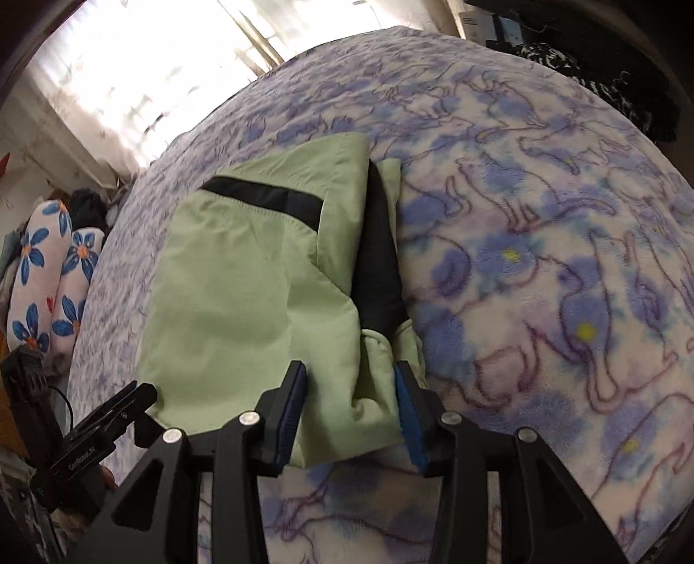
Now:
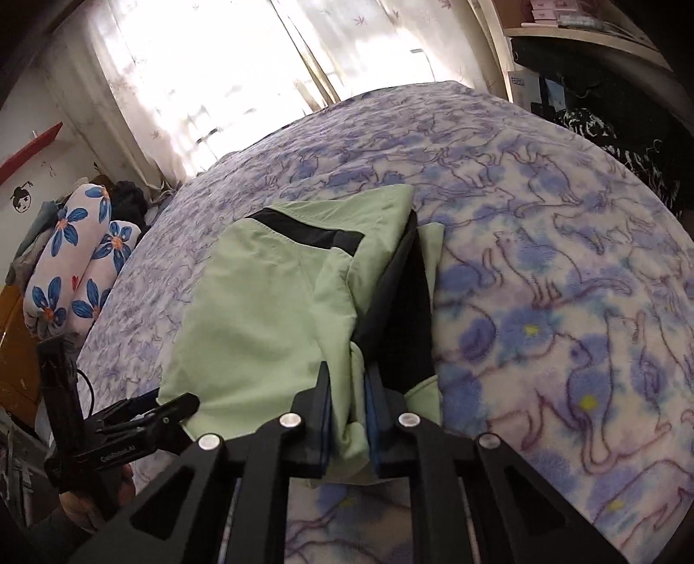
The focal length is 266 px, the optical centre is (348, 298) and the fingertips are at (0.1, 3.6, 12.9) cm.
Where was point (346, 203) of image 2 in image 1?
[293, 153]
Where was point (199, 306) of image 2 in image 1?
[158, 290]
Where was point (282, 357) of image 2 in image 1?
[250, 329]
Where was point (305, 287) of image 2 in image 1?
[261, 251]
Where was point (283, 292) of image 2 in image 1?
[239, 259]
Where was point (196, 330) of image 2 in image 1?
[158, 316]
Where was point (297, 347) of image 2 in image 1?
[264, 317]
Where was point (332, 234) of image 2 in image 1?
[284, 192]
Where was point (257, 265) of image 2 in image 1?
[208, 236]
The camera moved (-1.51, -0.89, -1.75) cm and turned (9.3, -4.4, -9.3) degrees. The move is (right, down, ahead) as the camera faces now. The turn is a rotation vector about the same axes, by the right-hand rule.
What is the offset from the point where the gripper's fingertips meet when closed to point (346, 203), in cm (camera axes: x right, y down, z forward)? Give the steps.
Match in image 1: (293, 153)
Lens distortion: too large to triangulate
Depth by eye ≈ 29.2 cm
Right of the camera ≈ -0.2 cm
Down from the camera ≈ -11.0 cm
Offset = (right, down, depth) − fingertips = (-0.2, -11.0, 29.2) − (0.1, 3.6, 12.9) = (-0.3, -14.6, 16.3) cm
Between the fingers? no
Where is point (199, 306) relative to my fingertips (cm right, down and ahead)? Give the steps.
Match in image 1: (158, 290)
Lens distortion: too large to triangulate
Depth by eye ≈ 24.6 cm
Right of the camera ≈ -15.4 cm
Down from the camera ≈ 0.8 cm
Offset = (right, down, depth) − fingertips = (-15.4, 0.8, 24.6) − (0.1, 3.6, 12.9) = (-15.5, -2.8, 11.7) cm
Between the fingers? no
